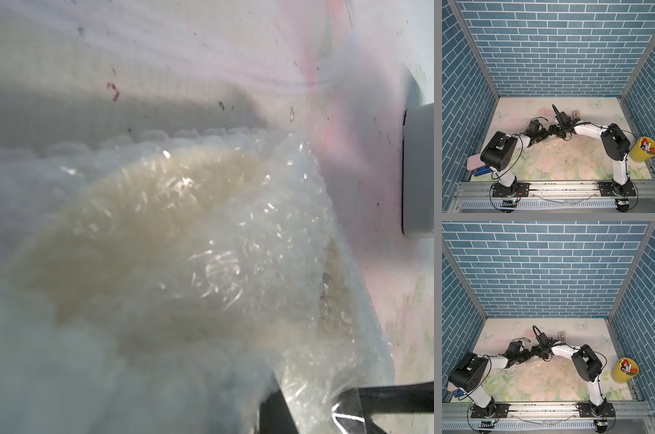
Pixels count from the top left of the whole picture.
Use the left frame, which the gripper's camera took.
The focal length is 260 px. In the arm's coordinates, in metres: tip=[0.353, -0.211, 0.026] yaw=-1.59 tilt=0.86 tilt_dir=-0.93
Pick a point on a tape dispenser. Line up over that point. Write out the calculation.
Tape dispenser: pixel (433, 170)
Spot straight below the gripper: (225, 349)
Error right in the picture: about 0.204 m
Error up in the picture: about 0.092 m
Picture right, in the arm's axes = (cos(yaw), sin(yaw)) = (cos(-1.59), sin(-1.59)) = (-0.019, -1.000)
Picture up, in the arm's axes = (-sin(yaw), cos(yaw)) = (1.000, -0.019)
Move = error right * picture right + error up * picture up = 0.204 * (-0.019, -1.000) + 0.092 * (1.000, -0.019) = (0.088, -0.206) m
Target = tip + move = (0.353, -0.211) + (0.088, -0.206) = (0.441, -0.417) m
Distance to move = sqrt(0.088^2 + (-0.206)^2) = 0.224 m
Lined up to begin with (within 0.02 m)? 0.224 >= 0.02, so no
